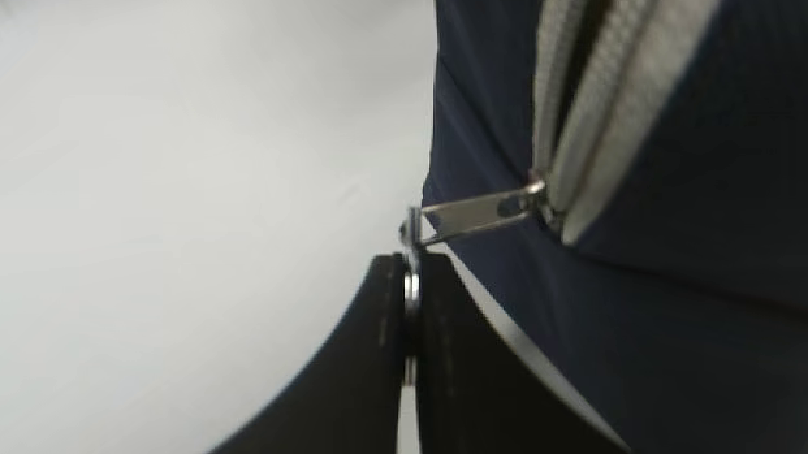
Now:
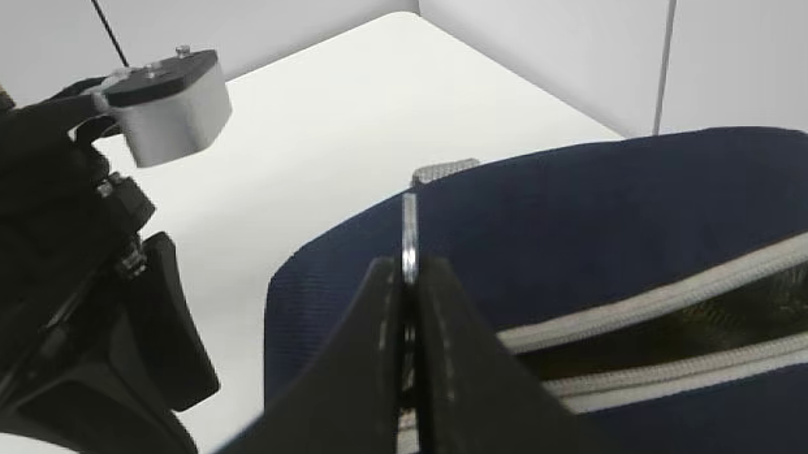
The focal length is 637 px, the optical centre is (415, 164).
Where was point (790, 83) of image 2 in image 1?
out of view
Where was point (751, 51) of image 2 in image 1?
out of view
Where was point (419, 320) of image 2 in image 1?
on the gripper
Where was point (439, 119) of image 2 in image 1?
out of view
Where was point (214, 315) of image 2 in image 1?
out of view
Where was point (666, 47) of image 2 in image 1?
out of view
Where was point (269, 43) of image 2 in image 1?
out of view
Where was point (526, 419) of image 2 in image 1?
on the gripper
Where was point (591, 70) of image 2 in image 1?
out of view
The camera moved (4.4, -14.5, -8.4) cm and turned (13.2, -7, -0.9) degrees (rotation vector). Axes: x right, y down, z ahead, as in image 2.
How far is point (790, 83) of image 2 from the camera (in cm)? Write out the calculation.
Match in image 1: out of view, so can't triangulate
Depth by eye ≈ 40.8 cm
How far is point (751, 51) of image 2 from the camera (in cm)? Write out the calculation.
Match in image 1: out of view, so can't triangulate
Depth by eye ≈ 42.5 cm
